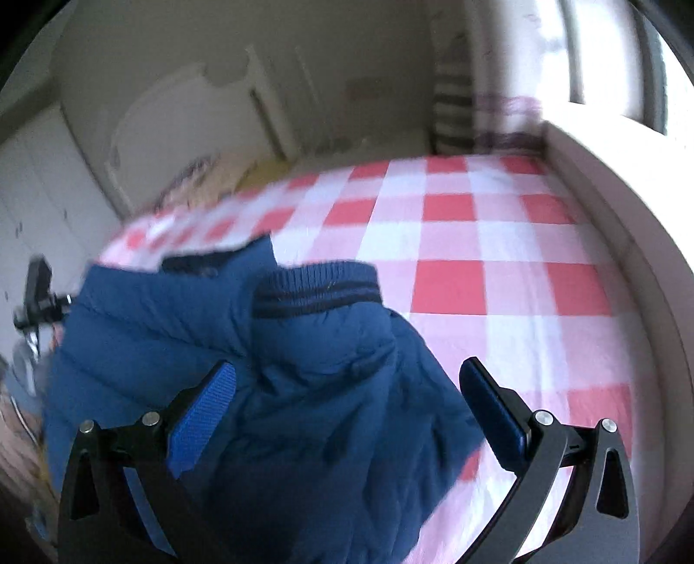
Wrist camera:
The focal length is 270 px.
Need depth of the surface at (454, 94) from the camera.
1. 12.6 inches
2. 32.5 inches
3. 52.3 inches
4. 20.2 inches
4
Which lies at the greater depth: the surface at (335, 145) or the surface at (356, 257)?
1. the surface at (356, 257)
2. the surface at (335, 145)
2
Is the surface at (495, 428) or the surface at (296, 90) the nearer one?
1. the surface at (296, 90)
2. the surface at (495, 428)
2
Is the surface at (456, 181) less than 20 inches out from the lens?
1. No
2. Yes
2
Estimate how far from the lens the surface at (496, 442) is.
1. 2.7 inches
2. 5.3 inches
1
